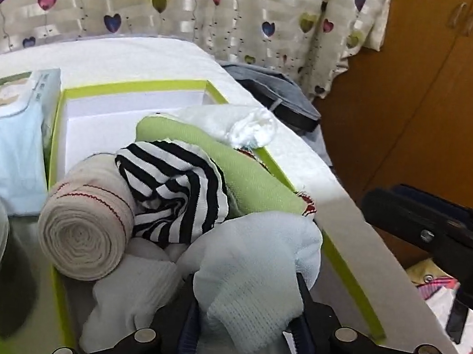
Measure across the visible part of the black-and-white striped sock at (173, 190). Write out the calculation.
True span ≈ 4.5 cm
Edges: (134, 200), (225, 178)
Span in pixels = √((225 - 134)² + (200 - 178)²) = 94 px
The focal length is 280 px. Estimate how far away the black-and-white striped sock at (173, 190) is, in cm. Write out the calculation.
Distance from the camera = focal length × true span / span in pixels = 280 × 4.5 / 94 = 13.4 cm
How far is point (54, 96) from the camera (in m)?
0.178
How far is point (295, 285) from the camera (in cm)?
9.5
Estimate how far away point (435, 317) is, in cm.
19.2
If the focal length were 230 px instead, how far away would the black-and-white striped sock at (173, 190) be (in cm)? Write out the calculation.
Distance from the camera = focal length × true span / span in pixels = 230 × 4.5 / 94 = 11.0 cm
